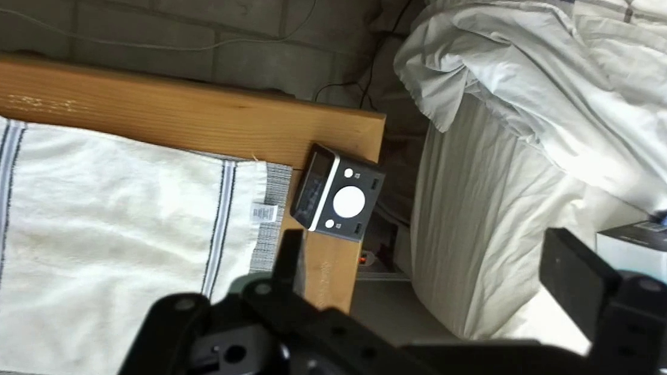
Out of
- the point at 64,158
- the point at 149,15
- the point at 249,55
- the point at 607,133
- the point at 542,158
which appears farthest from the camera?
the point at 249,55

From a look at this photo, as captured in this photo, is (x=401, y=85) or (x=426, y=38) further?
(x=401, y=85)

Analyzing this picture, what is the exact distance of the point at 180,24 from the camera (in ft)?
3.498

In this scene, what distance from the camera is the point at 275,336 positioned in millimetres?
101

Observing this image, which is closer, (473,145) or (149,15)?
(473,145)

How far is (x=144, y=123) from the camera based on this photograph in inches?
20.04

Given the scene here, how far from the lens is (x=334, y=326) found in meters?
0.093

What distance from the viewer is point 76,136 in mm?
490

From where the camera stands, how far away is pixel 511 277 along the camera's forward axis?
734mm

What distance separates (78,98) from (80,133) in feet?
0.121

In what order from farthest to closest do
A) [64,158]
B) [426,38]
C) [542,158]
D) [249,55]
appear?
[249,55]
[426,38]
[542,158]
[64,158]

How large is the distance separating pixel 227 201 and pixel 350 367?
49.4 centimetres

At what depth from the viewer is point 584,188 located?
2.225 feet

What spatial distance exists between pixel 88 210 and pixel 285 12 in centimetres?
78.7

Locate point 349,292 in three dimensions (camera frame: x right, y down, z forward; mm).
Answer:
(23, 156, 650)

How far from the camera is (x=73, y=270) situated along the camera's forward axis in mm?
519

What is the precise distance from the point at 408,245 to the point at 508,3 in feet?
2.013

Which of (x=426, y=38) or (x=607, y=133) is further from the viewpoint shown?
(x=426, y=38)

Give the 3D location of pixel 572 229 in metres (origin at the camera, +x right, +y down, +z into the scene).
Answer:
(0.379, 0.066, 0.693)

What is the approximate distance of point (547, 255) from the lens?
6.08 inches

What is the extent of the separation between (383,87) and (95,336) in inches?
31.94

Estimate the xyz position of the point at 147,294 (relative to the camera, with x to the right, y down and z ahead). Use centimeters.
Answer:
(-23.0, 13.2, 54.9)

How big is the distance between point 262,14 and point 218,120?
2.231 ft
